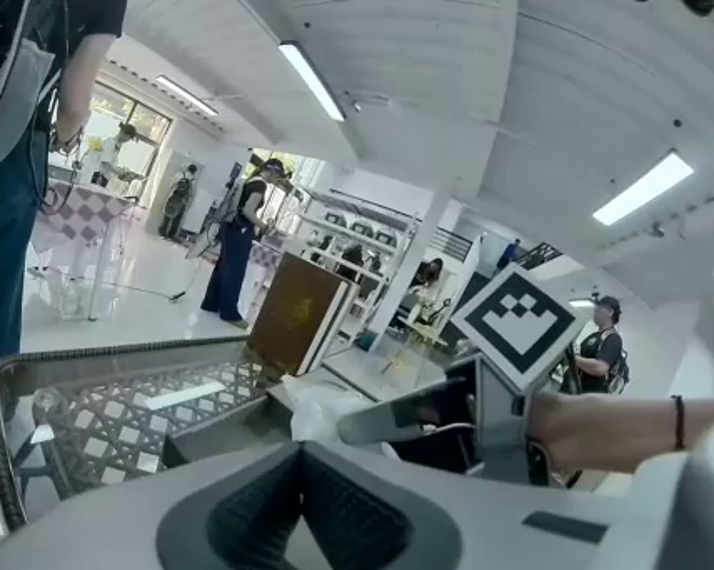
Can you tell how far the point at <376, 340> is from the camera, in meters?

roughly 3.66 m

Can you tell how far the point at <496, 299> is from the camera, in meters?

roughly 0.16 m

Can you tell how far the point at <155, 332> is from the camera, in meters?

roughly 1.34 m

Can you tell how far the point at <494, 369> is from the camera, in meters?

roughly 0.14 m

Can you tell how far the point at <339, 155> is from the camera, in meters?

roughly 4.15 m

